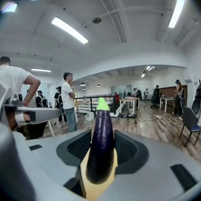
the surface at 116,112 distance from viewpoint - 299.4 centimeters.
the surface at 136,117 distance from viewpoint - 232.7 centimeters.
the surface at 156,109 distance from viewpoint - 291.5 centimeters.
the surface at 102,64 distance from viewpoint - 267.1 centimeters.
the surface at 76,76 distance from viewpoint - 359.4 centimeters.
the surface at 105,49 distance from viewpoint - 246.6 centimeters.
